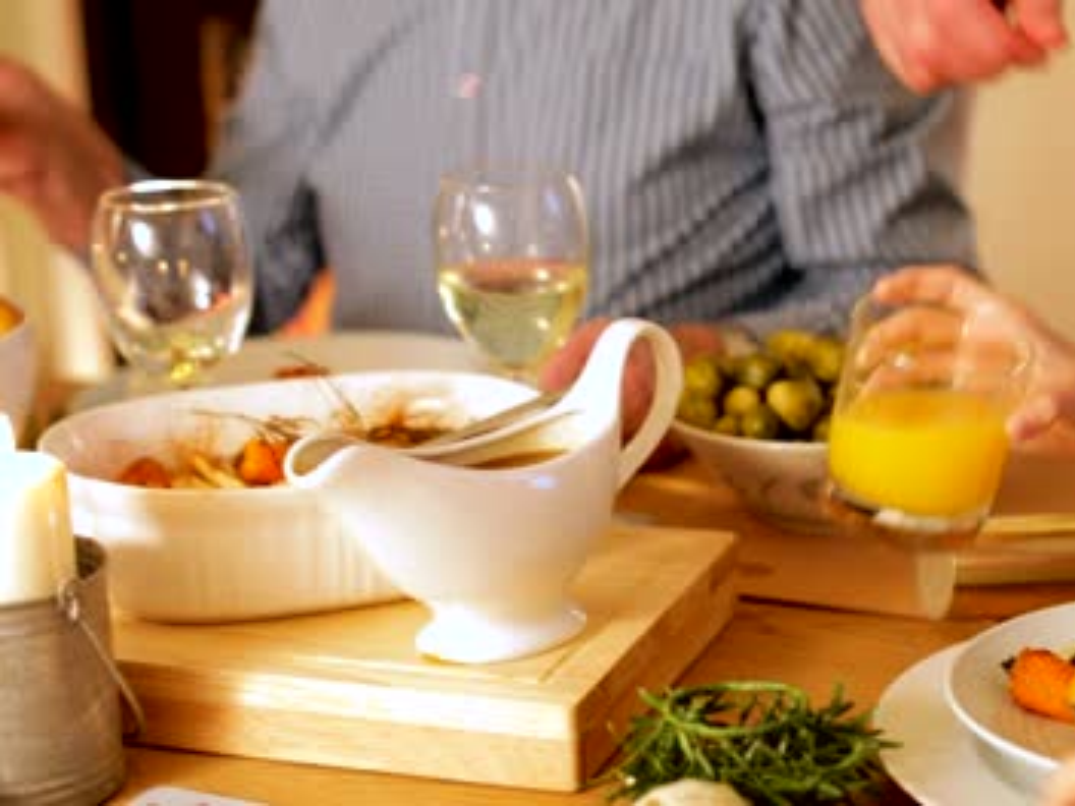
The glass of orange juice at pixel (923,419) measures 0.09 meters across.
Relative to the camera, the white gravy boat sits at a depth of 1.52 meters.
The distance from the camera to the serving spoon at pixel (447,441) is 1.61 meters.
